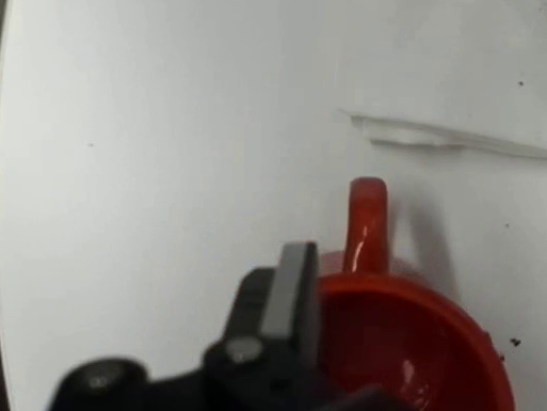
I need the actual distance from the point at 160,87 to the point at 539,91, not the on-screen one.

~14.0 centimetres

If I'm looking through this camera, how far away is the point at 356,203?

~24.4 centimetres

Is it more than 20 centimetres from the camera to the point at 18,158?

yes

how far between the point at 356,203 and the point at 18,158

~13.8 centimetres

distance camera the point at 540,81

~26.6 centimetres

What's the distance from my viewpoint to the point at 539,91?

~26.6 centimetres

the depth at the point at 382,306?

~28.0 centimetres

